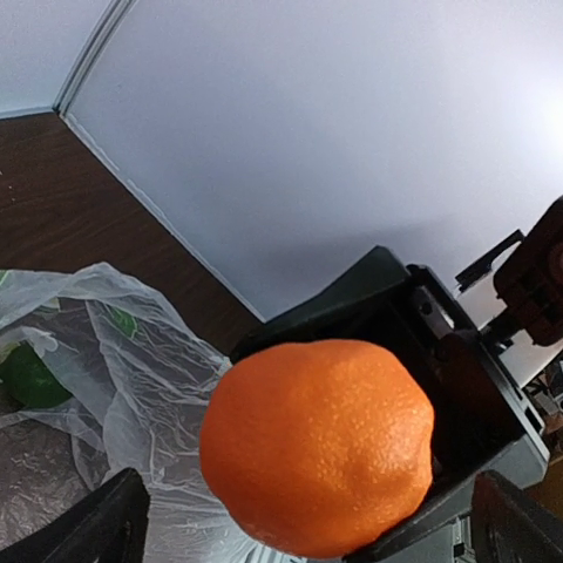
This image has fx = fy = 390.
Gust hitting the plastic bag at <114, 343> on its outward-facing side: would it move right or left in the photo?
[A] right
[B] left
A
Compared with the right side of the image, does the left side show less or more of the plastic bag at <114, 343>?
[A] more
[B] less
A
